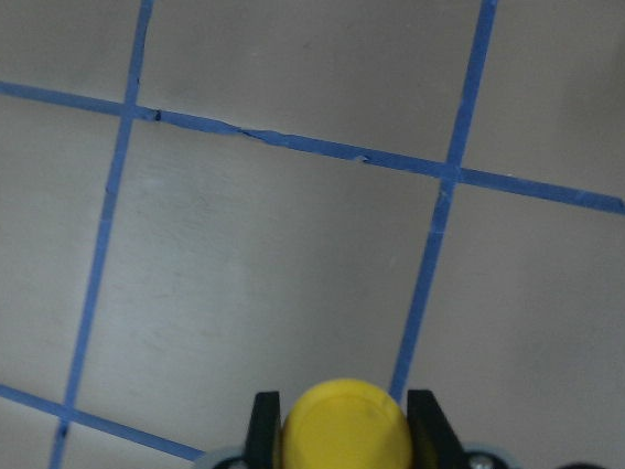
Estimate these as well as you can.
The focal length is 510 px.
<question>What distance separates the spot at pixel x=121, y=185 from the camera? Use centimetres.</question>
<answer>38.5 centimetres.</answer>
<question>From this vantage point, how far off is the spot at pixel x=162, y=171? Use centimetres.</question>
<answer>37.9 centimetres.</answer>
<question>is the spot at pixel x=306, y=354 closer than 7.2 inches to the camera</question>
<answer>No.</answer>
